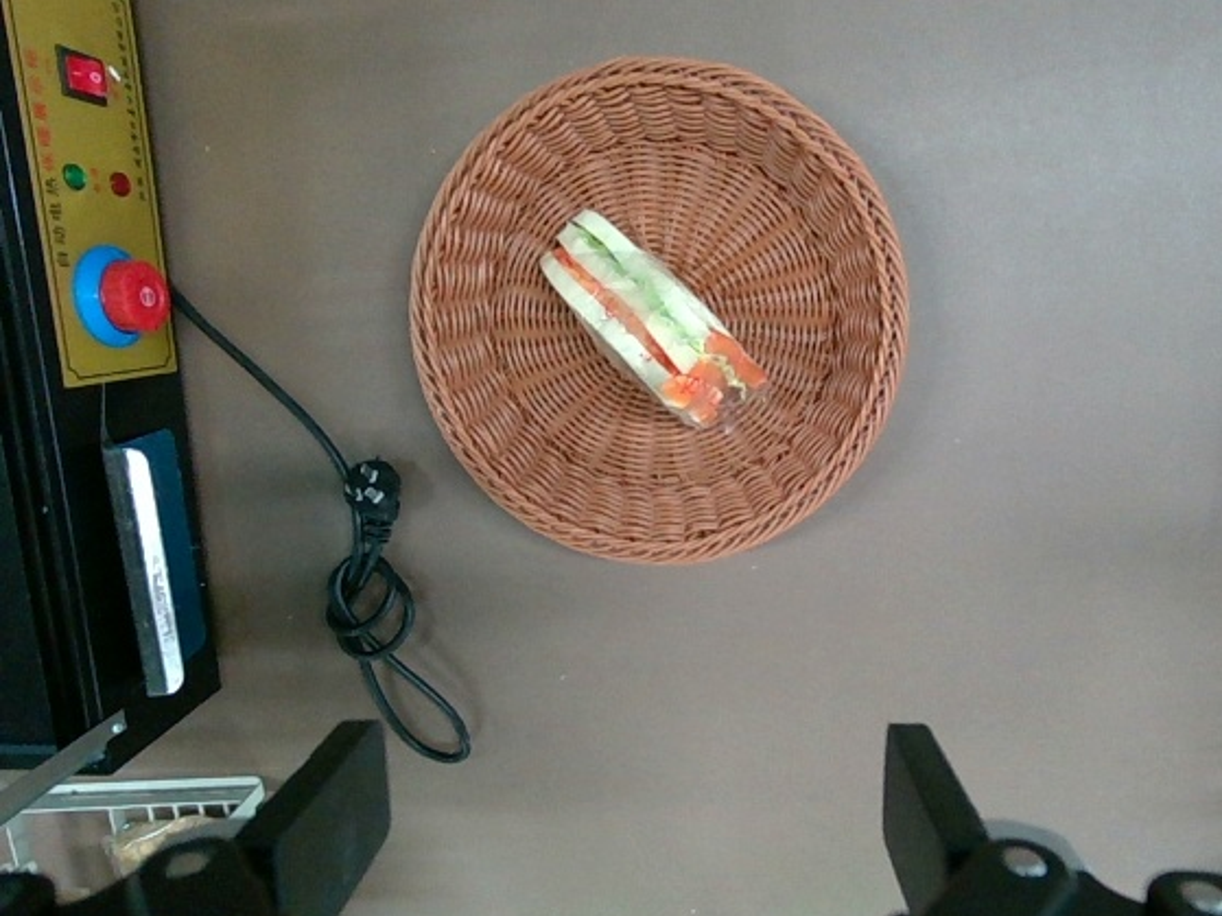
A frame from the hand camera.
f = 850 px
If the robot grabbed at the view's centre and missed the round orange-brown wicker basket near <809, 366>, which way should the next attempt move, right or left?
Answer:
right
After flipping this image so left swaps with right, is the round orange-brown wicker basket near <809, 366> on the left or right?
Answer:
left
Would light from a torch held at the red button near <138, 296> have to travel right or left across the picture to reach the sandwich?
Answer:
right
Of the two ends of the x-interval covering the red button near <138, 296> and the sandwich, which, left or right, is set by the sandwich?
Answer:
right
